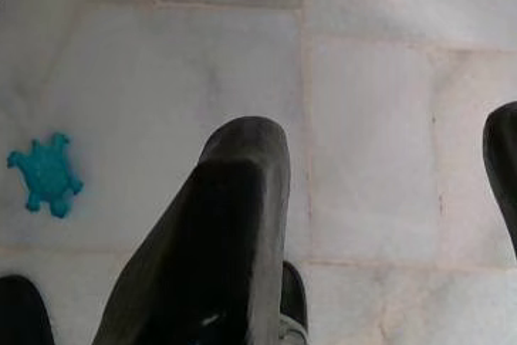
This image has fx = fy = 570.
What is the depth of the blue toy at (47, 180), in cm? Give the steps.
Actual size ≈ 9.2 cm
Edges: (34, 140), (60, 217)
Size in pixels = sqrt((60 - 34)^2 + (217 - 140)^2) = 81 px
Depth = focal length * actual size / size in pixels = 570 * 9.2 / 81 = 64.7 cm
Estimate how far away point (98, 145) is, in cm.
65.5
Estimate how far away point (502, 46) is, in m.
0.679
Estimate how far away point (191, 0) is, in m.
0.681
